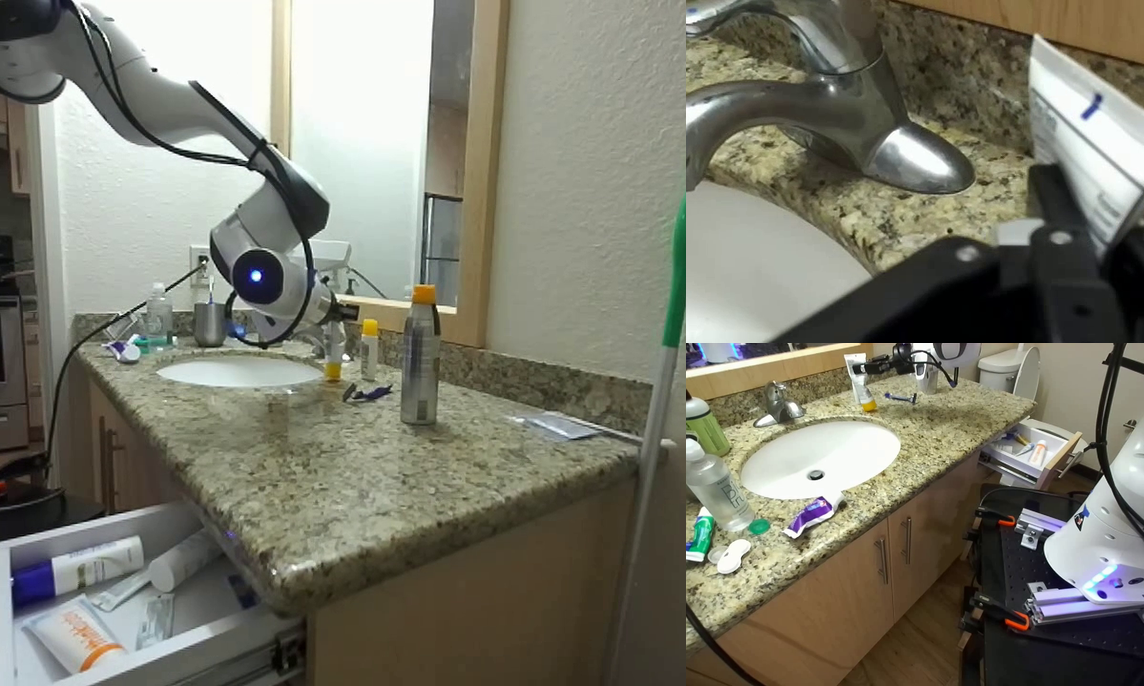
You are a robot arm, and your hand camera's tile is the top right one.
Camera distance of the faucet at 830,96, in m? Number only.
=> 0.372
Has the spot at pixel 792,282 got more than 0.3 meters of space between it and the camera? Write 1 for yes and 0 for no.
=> 1
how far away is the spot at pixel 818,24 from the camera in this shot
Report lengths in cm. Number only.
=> 35.5
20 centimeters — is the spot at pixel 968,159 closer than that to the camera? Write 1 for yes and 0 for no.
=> 0
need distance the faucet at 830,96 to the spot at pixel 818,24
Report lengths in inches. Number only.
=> 1.6
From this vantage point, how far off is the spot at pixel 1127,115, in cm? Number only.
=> 14.0
